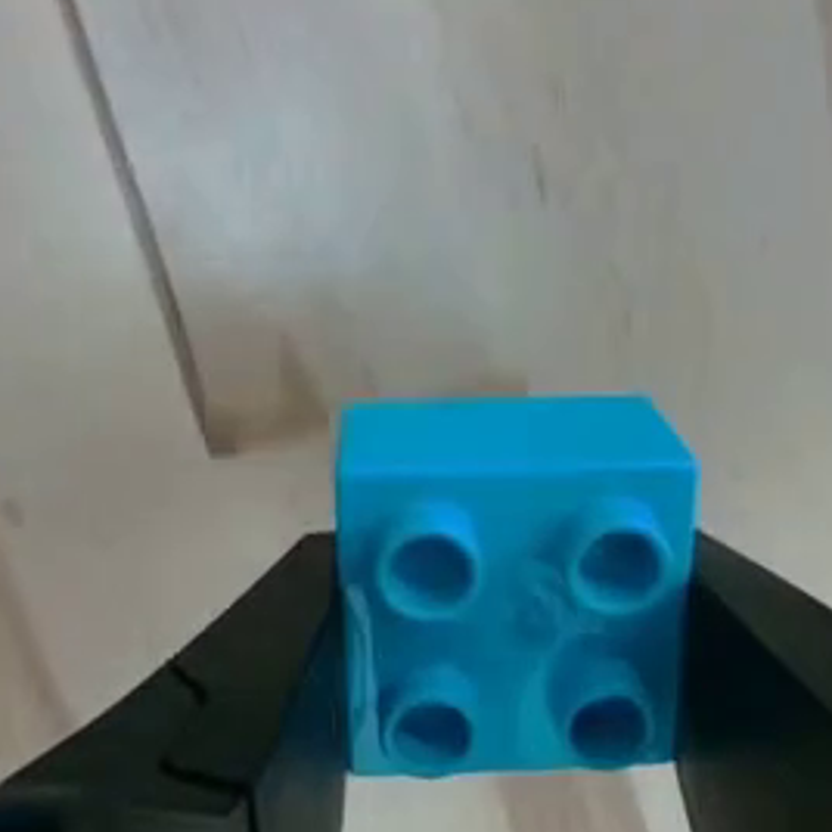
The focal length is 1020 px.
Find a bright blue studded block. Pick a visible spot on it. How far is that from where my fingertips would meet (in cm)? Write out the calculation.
Where the fingertips would meet: pixel (522, 589), depth ≈ 10.9 cm
Bright blue studded block: pixel (513, 498), depth ≈ 8.8 cm
Ahead = object depth - fingertip depth = 8.8 - 10.9 = -2.1 cm
Right of the fingertips ≈ -0.3 cm
Down from the fingertips ≈ -1.1 cm
Total distance = √(ahead² + right² + down²) = √((-2.1)² + (-0.3)² + (-1.1)²) = 2.4 cm
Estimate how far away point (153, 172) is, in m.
0.127
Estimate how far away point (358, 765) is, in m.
0.093
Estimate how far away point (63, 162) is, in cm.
12.7
